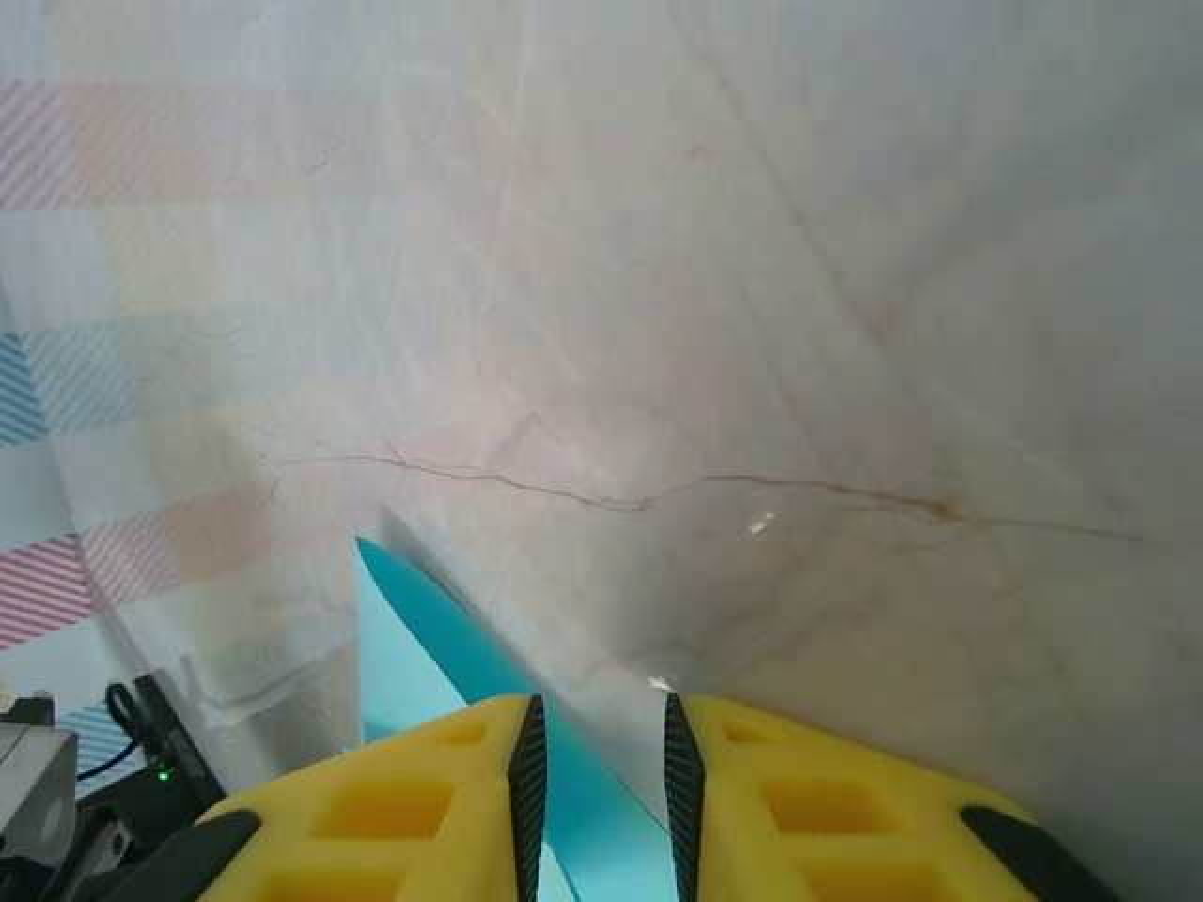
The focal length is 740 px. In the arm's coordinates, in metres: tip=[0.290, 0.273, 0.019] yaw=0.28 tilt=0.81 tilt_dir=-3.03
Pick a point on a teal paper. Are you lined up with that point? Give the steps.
Teal paper: pixel (611, 846)
Going straight down, the gripper lands at: (654, 698)
Offset right in the image ≈ -0.004 m
Offset up in the image ≈ -0.025 m
Image right, in the arm's axes = (cos(yaw), sin(yaw)) = (cos(0.28), sin(0.28)) = (0.961, 0.276)
Image up, in the arm's axes = (-sin(yaw), cos(yaw)) = (-0.276, 0.961)
Move = offset right * image right + offset up * image up = -0.004 * (0.961, 0.276) + (-0.025) * (-0.276, 0.961) = (0.003, -0.025) m
Goal = tip + move = (0.290, 0.273) + (0.003, -0.025) = (0.293, 0.248) m
Length of the move = sqrt(0.003^2 + (-0.025)^2) = 0.025 m
Lined up (within 0.02 m)? 0.025 >= 0.02, so no
